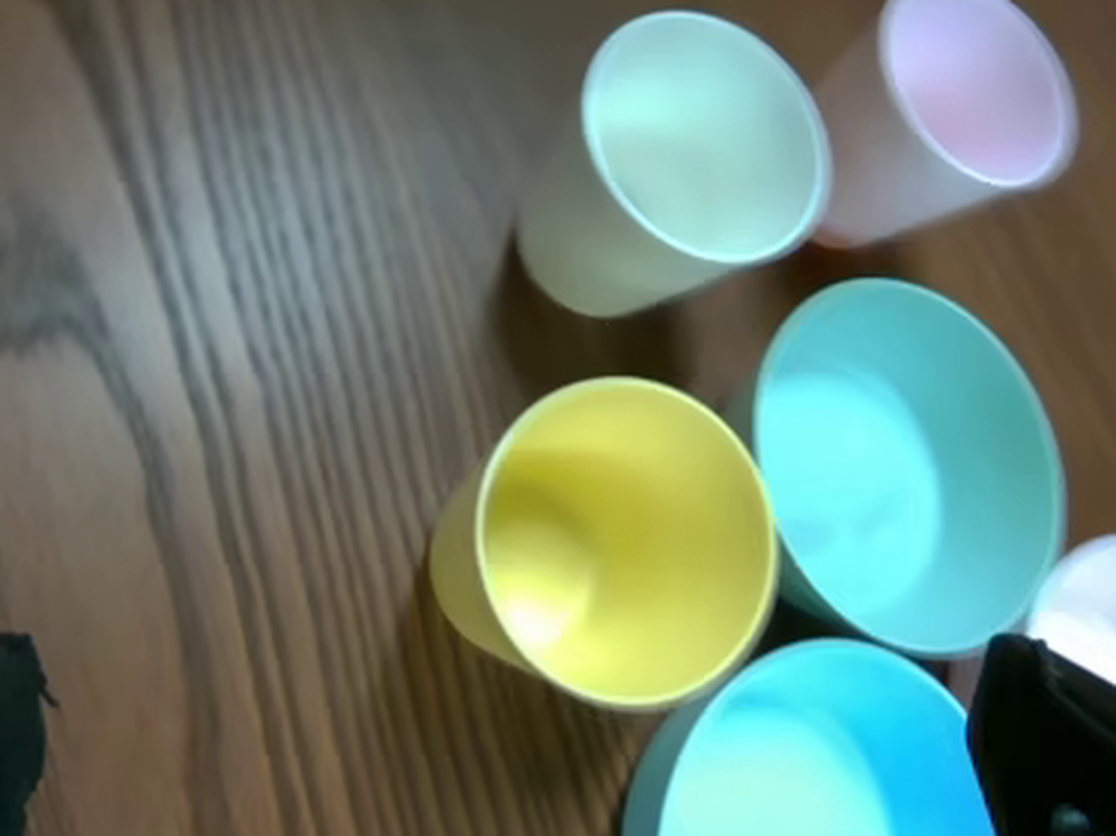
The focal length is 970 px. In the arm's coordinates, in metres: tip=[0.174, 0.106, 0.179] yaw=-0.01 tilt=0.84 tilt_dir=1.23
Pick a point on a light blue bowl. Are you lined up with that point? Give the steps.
Light blue bowl: pixel (887, 416)
Going straight down, the gripper lands at: (273, 668)
Gap right in the image: about 0.219 m
Gap up in the image: about 0.092 m
Image right, in the arm's axes = (cos(yaw), sin(yaw)) = (cos(-0.01), sin(-0.01)) = (1.000, -0.010)
Image up, in the arm's axes = (-sin(yaw), cos(yaw)) = (0.010, 1.000)
Move = gap right * image right + gap up * image up = 0.219 * (1.000, -0.010) + 0.092 * (0.010, 1.000) = (0.220, 0.090) m
New position = tip + move = (0.174, 0.106) + (0.220, 0.090) = (0.394, 0.196) m
Distance to move = sqrt(0.220^2 + 0.090^2) = 0.238 m
Lined up (within 0.02 m)? 0.238 >= 0.02, so no
